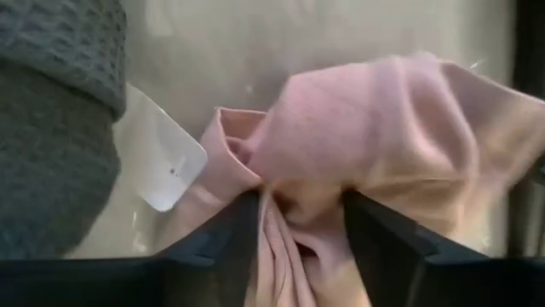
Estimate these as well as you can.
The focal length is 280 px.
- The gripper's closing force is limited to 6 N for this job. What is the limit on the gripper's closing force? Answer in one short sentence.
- The closing force is limited to 6 N.
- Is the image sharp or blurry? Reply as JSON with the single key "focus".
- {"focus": "blurry"}
- Work out how far the gripper fingertips are from the pink towel @ (374, 146). No need to be exact.
- around 0.04 m
- Which lies nearer to the arm's fingertips, the white tag @ (166, 166) or the grey towel @ (51, 111)?
- the white tag
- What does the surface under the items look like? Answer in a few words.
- Pale, slightly shiny surface
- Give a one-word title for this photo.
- Fabric
